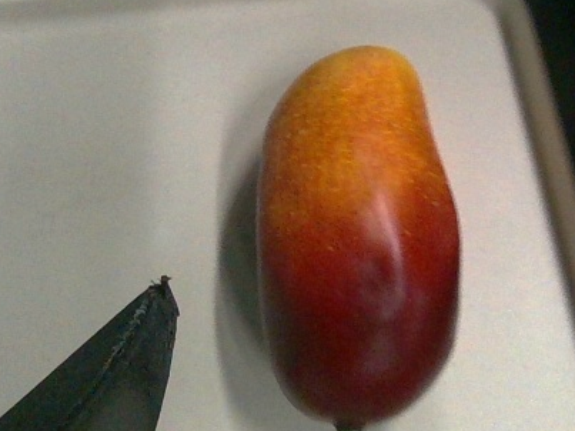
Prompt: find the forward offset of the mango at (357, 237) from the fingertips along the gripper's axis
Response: 40 mm.

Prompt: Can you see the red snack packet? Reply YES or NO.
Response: NO.

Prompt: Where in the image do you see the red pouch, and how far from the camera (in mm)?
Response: Not in the image.

